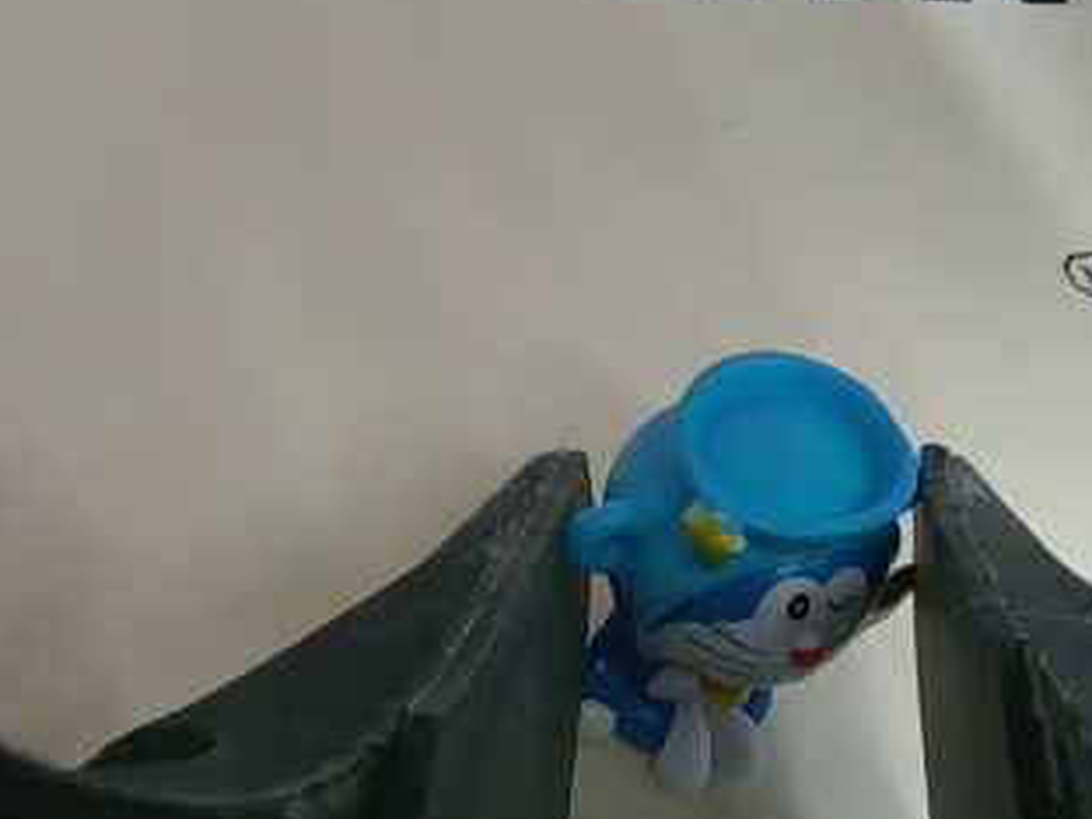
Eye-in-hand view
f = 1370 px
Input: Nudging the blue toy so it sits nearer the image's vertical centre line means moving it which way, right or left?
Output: Left
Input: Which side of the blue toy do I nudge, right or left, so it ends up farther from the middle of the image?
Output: Left
